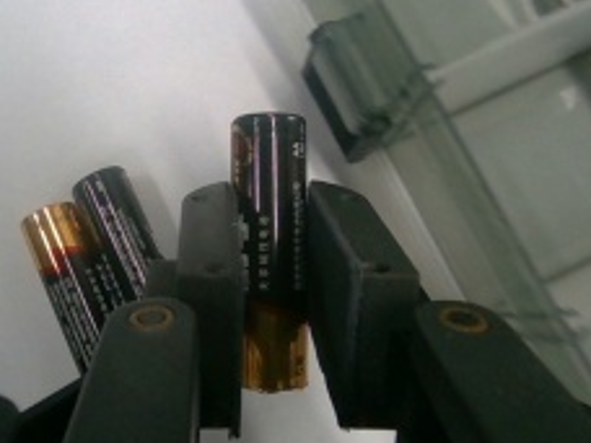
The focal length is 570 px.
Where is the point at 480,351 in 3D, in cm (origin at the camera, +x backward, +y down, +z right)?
(-6.8, 1.5, 2.1)

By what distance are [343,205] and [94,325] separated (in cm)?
6.4

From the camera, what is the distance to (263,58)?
0.15 m

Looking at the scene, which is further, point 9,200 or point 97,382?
point 9,200

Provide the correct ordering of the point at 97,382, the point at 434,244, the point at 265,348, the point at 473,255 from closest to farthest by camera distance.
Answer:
1. the point at 97,382
2. the point at 265,348
3. the point at 473,255
4. the point at 434,244

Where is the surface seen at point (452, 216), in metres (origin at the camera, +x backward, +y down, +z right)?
(-0.119, -0.001, 0.031)

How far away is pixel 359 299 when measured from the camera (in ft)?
0.25

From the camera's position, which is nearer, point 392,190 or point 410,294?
point 410,294

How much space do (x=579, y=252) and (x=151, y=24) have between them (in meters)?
0.12

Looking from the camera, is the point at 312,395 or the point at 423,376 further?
the point at 312,395

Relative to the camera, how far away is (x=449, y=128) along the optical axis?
10.5 centimetres

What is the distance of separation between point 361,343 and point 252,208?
0.106ft

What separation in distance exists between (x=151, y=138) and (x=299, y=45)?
4.6cm

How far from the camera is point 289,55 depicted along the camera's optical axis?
14.9 centimetres

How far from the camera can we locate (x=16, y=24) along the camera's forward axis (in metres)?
0.14

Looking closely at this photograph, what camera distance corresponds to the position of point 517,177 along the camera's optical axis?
146mm

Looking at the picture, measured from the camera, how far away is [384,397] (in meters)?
0.08

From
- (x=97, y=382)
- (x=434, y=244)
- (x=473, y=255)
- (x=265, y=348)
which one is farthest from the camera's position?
(x=434, y=244)

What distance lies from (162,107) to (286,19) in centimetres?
4.1

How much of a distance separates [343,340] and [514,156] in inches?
3.46

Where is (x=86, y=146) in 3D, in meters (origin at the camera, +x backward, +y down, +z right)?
(-0.141, -0.020, -0.055)

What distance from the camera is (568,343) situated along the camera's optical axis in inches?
3.93

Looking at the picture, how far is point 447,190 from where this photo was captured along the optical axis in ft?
0.37
